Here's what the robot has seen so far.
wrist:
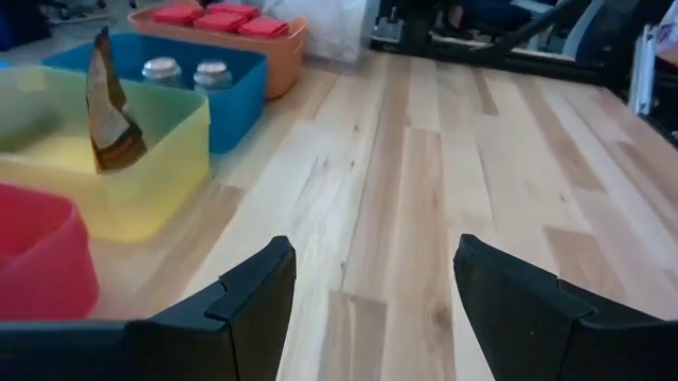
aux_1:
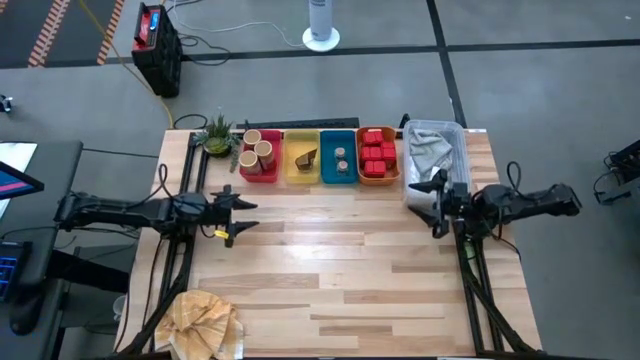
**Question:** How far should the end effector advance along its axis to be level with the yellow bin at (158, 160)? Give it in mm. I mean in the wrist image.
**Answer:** Roughly 142 millimeters.

